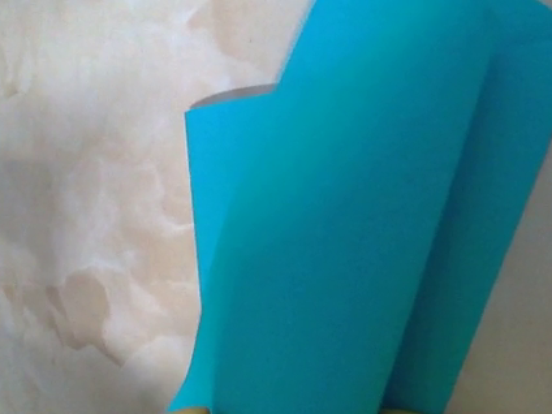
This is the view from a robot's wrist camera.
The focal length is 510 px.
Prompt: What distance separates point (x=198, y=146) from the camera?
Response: Approx. 11.2 centimetres

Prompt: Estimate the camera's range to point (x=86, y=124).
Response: Approx. 14.6 centimetres

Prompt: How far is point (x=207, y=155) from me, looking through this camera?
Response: Approx. 10.8 centimetres

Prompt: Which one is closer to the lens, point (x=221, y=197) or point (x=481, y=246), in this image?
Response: Point (x=481, y=246)

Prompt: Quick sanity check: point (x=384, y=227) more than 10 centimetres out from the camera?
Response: No

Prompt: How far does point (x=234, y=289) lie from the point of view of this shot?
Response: Approx. 8.6 centimetres

